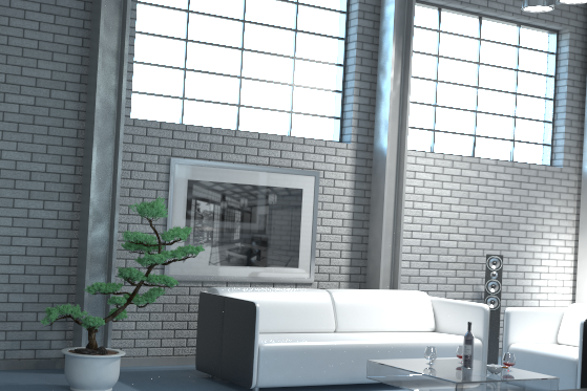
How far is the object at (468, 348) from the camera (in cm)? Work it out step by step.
Edges: (469, 322), (467, 368)
Physical size ~ 31.8 cm
Apparent size = sqrt((469 - 467)**2 + (368 - 322)**2) = 46 px
Focal length ~ 930 px
Depth = focal length * physical size / apparent size = 930 * 31.8 / 46 = 642.9 cm
